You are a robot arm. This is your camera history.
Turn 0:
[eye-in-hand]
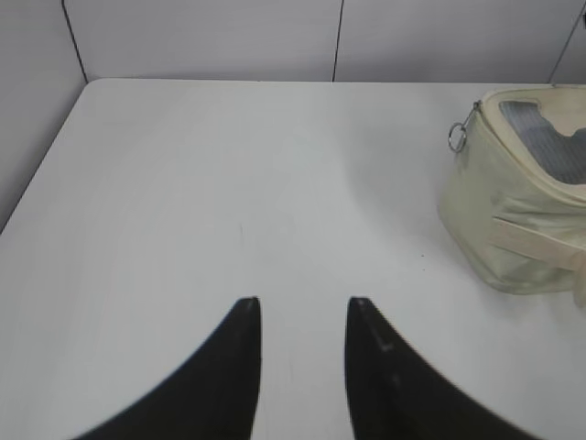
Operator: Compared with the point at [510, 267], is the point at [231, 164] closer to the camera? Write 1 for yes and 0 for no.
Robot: 0
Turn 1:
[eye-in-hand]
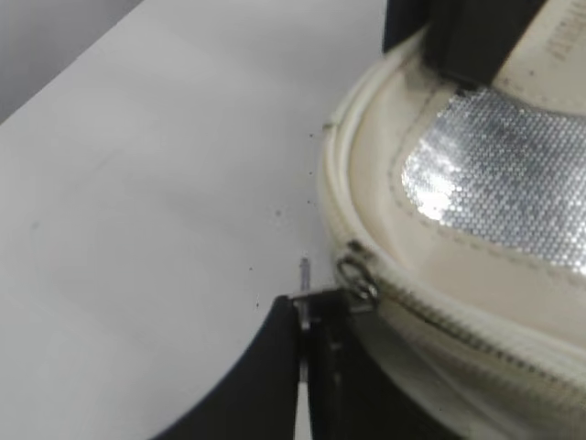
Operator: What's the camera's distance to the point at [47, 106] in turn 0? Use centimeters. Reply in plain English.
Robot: The depth is 55.4 centimetres.
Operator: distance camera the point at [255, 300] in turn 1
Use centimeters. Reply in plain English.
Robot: That's 20.1 centimetres.
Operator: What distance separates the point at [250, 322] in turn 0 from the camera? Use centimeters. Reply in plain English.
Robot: It's roughly 10.1 centimetres from the lens.
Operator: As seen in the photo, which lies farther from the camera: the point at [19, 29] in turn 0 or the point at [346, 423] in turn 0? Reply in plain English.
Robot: Probably the point at [19, 29] in turn 0.
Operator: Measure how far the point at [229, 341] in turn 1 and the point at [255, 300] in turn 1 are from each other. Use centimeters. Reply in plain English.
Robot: Straight line: 2.0 centimetres.
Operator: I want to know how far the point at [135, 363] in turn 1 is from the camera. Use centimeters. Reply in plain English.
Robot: 19.4 centimetres.
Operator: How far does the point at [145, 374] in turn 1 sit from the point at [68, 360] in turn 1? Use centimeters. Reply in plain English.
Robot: Close to 3.5 centimetres.
